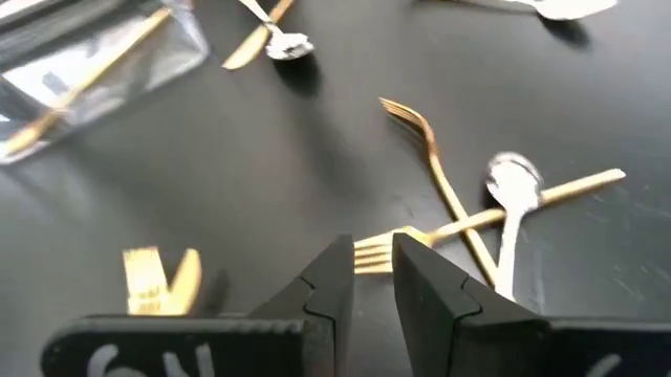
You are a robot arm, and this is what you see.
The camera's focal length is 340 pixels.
[request] Along the viewing direction, how far away is the spot at <416, 109>? A rough figure will do.
[reply] The spot at <416, 109> sits about 27 cm away.
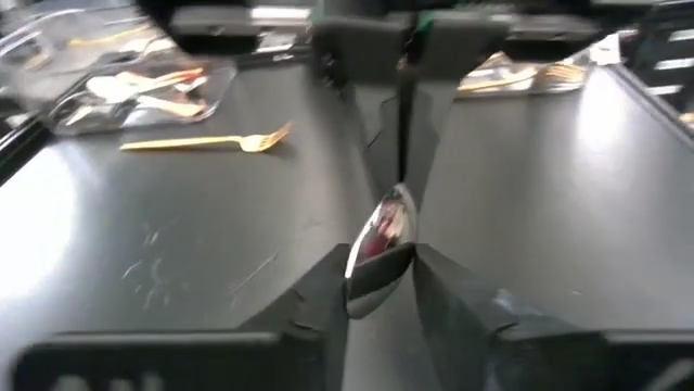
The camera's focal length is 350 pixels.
[request] Along the viewing direction, how far away is the spot at <397, 257>? A rough figure will do.
[reply] The spot at <397, 257> sits about 10 cm away.
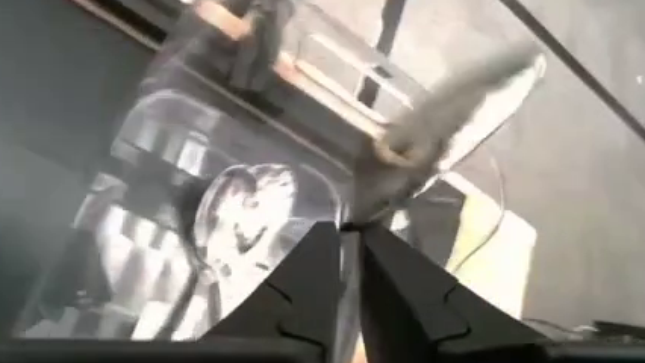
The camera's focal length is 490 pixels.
[request] Along the viewing direction, how far away is the spot at <81, 91>? A rough figure will do.
[reply] The spot at <81, 91> sits about 24 cm away.
